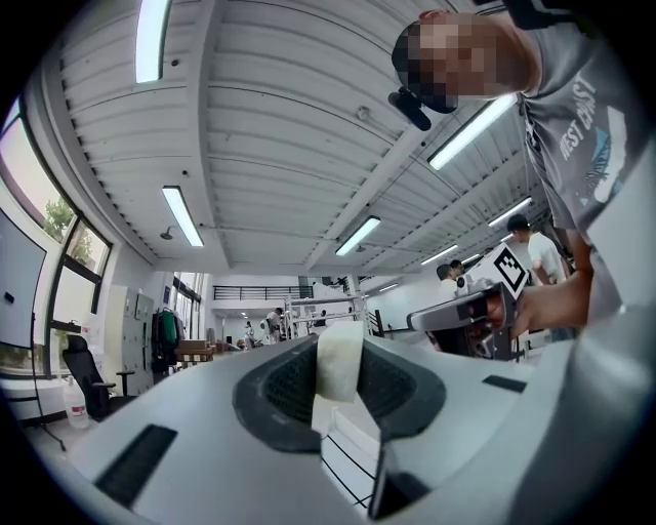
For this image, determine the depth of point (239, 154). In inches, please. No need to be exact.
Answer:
About 50 in from the camera.
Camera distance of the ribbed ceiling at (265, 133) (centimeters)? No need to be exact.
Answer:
116 cm or so.
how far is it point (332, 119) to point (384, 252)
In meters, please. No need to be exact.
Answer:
Close to 3.45 m.
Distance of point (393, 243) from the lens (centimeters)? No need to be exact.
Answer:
Roughly 379 cm.
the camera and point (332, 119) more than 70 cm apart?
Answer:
yes
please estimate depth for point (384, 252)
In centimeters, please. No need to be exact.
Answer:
Maybe 408 cm.
